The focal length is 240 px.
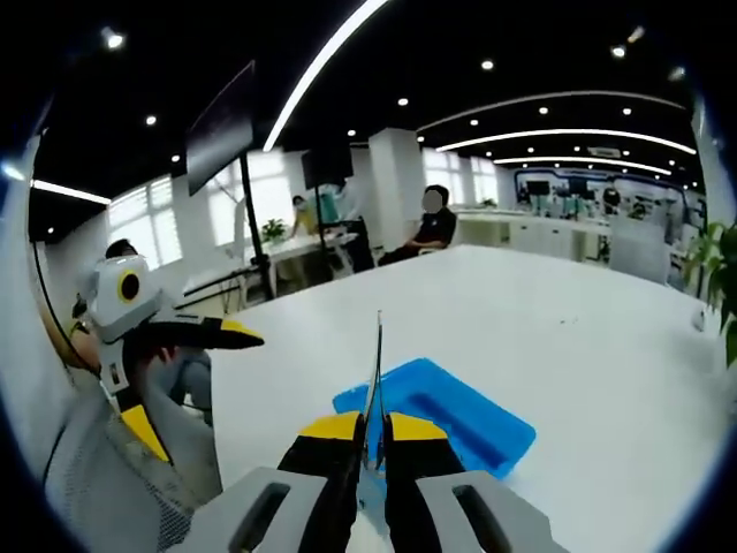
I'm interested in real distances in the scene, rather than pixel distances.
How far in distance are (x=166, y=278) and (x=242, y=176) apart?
367.5 cm

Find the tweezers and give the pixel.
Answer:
(377, 362)

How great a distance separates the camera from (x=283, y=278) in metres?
2.957

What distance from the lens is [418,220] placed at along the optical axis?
3.847m

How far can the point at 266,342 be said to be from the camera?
469 mm

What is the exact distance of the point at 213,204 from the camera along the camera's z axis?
3196 millimetres

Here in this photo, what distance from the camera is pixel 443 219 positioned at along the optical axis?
1.972 m

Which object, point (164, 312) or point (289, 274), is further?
point (289, 274)

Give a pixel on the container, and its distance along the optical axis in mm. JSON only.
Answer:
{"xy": [466, 425], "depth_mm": 217}

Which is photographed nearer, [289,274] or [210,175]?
[210,175]

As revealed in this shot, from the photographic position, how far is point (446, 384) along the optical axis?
242 mm

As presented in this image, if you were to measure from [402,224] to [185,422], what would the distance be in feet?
12.603

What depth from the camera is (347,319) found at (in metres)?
0.531

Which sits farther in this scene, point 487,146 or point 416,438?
point 487,146

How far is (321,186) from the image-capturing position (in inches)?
69.86

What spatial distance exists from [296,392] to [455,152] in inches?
241.51

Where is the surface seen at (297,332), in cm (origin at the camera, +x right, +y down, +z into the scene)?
(-15.7, 7.9, 49.9)

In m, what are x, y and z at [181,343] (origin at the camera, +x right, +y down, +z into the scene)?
(-0.192, 0.049, 0.188)

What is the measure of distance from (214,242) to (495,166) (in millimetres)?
6414
